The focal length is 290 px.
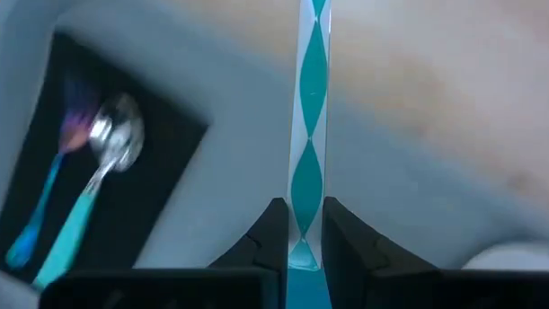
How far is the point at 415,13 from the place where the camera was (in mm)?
178

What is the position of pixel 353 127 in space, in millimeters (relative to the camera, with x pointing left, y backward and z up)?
(-54, -200, 19)

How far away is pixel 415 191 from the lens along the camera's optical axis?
8.15 inches

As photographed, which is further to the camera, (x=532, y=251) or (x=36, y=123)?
(x=36, y=123)

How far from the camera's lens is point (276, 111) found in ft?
0.665

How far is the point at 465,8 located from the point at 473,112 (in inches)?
2.53

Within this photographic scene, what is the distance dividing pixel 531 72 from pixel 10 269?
1.455 feet

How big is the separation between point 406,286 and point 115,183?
238 millimetres

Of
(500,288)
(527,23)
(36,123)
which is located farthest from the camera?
(36,123)

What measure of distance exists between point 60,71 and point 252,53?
14.2 centimetres

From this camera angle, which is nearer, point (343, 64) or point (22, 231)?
point (343, 64)

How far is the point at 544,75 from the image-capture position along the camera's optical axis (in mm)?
180

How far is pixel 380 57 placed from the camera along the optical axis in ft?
0.614

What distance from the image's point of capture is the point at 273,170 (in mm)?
216

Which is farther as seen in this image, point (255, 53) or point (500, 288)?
point (255, 53)

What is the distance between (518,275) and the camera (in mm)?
35

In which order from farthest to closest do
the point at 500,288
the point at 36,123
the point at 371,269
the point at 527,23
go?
the point at 36,123, the point at 527,23, the point at 371,269, the point at 500,288

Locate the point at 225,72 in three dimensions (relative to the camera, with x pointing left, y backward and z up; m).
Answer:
(0.034, -0.198, 0.056)

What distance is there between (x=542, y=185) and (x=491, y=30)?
0.112 m

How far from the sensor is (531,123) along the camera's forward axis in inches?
7.43

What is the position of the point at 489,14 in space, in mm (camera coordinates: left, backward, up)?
(-129, -174, 84)

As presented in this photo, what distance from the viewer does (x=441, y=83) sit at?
18.8 centimetres
